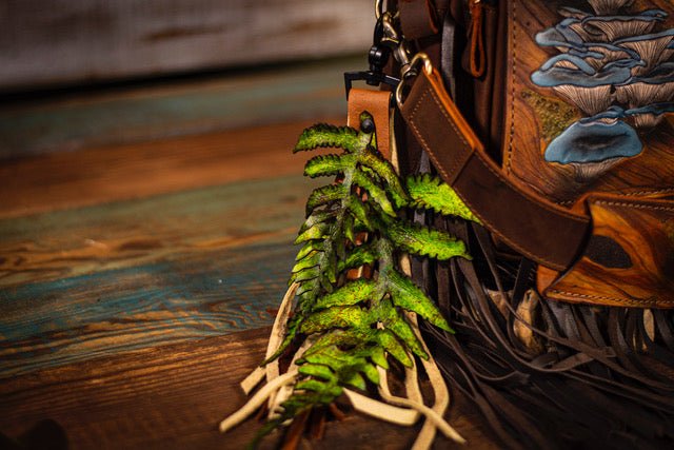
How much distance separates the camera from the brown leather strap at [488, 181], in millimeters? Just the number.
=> 726
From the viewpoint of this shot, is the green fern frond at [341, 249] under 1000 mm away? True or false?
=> True
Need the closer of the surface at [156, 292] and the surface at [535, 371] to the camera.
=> surface at [535, 371]
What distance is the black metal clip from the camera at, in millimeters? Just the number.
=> 776
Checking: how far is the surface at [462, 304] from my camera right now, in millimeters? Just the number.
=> 760
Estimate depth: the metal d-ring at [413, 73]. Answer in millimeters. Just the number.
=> 752
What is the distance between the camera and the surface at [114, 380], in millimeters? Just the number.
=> 748
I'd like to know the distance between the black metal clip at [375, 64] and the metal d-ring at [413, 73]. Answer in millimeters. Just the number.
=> 35
